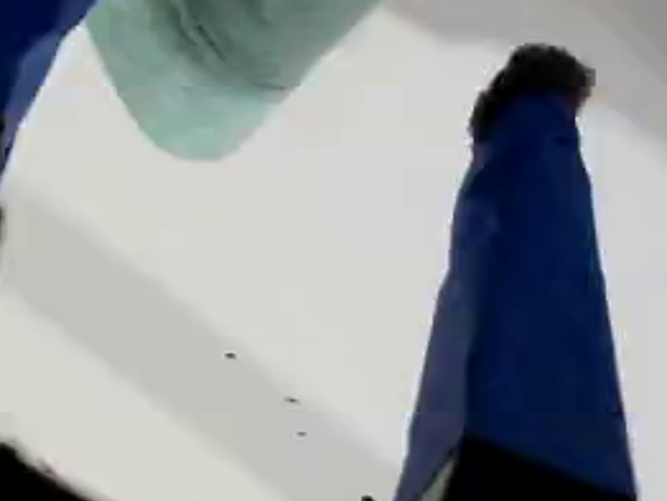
**Question:** how much farther is pixel (258, 334) compared to pixel (627, 95)
Options: 44 mm | 130 mm | 91 mm | 63 mm
**Answer:** 63 mm

**Question:** pixel (596, 34) vs pixel (362, 466), which is further away
Options: pixel (596, 34) | pixel (362, 466)
**Answer:** pixel (362, 466)

**Question:** Estimate depth: pixel (126, 235).
Options: 199 mm | 141 mm | 282 mm
**Answer:** 199 mm

**Question:** From where this photo was taken, how far away is pixel (82, 349)?
Options: 161 mm | 228 mm
**Answer:** 228 mm

**Question:** What's the z-distance of pixel (151, 451) from the camera?
Options: 168 mm | 352 mm | 511 mm | 243 mm
**Answer:** 243 mm

**Question:** How far is pixel (627, 95) to pixel (82, 349)?
Options: 66 mm | 122 mm
**Answer:** 122 mm

**Question:** distance from pixel (362, 466) to pixel (126, 235)?
Options: 107 mm | 30 mm | 57 mm
**Answer:** 57 mm

